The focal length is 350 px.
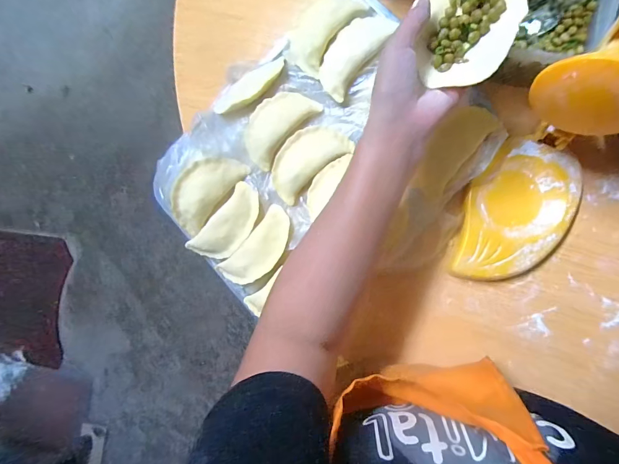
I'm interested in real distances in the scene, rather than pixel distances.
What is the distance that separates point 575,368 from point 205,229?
1.505 ft

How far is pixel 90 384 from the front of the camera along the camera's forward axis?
1.451m

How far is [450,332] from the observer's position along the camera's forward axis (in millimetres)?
406

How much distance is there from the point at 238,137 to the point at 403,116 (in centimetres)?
23.5

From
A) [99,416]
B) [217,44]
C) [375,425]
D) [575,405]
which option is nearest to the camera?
[375,425]

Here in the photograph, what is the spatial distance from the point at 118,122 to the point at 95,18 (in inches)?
14.97

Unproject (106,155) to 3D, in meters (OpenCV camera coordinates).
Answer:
(-0.856, -0.328, 1.602)

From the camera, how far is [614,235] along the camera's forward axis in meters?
0.365

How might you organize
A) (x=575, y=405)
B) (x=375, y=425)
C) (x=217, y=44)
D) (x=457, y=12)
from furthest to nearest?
(x=217, y=44) → (x=575, y=405) → (x=457, y=12) → (x=375, y=425)

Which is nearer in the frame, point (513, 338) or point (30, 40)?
point (513, 338)

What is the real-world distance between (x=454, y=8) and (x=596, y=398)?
0.431m

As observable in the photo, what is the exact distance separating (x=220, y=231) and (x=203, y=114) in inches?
6.13

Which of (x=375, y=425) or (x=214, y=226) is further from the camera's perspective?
(x=214, y=226)

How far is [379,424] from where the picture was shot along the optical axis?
0.256 meters

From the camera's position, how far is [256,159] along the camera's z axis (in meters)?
0.446

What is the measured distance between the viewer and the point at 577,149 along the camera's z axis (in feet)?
1.212

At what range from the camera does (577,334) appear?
371 mm

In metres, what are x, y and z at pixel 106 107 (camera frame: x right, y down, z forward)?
(-0.828, -0.518, 1.549)

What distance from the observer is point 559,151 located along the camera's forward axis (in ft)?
1.212

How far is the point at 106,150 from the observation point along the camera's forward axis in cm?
159.9

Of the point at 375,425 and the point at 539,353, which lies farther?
the point at 539,353

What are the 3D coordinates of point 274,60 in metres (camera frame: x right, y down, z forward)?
(-0.043, -0.225, 0.465)

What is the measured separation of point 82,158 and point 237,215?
4.700 ft
